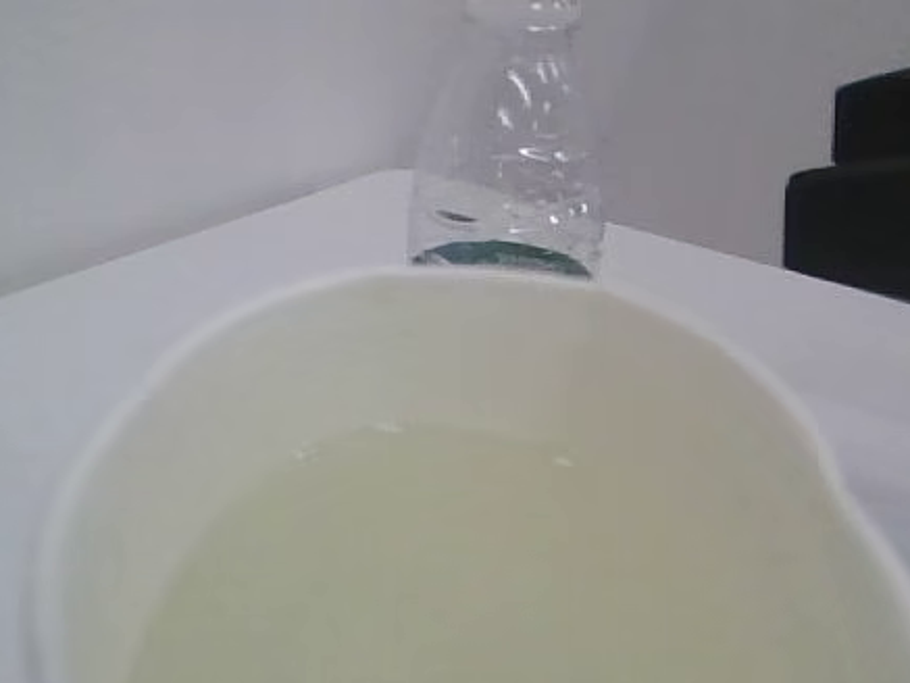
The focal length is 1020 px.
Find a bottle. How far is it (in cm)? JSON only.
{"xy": [504, 175], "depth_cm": 28.1}
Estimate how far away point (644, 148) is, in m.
0.872
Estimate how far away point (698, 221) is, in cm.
99.0
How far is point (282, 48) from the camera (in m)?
0.567
